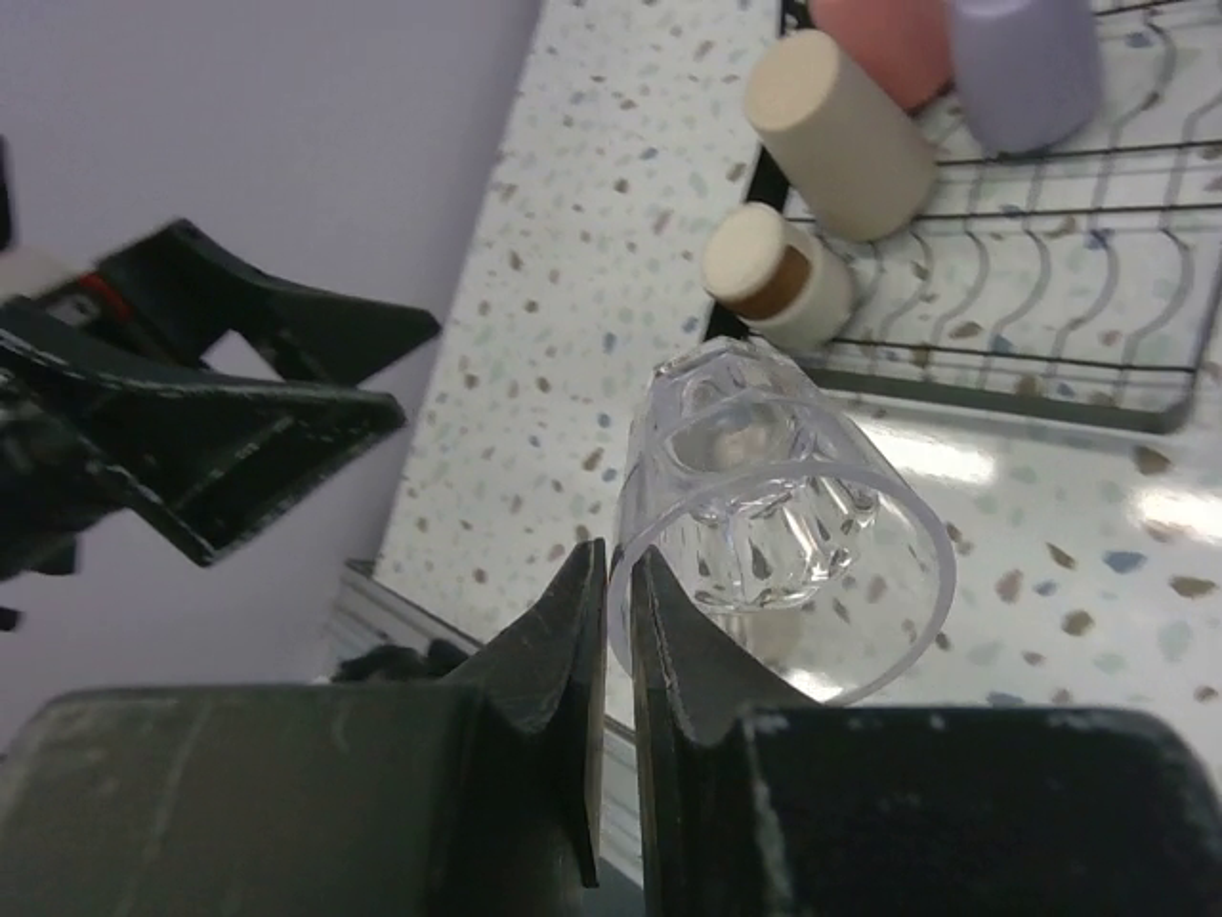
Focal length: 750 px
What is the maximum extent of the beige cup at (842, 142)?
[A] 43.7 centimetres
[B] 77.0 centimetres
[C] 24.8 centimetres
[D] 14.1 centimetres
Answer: [D] 14.1 centimetres
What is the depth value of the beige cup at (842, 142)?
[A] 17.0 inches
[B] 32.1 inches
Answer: [A] 17.0 inches
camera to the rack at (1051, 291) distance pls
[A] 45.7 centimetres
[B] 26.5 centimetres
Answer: [A] 45.7 centimetres
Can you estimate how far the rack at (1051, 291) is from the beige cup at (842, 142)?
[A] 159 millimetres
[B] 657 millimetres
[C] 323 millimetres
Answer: [A] 159 millimetres
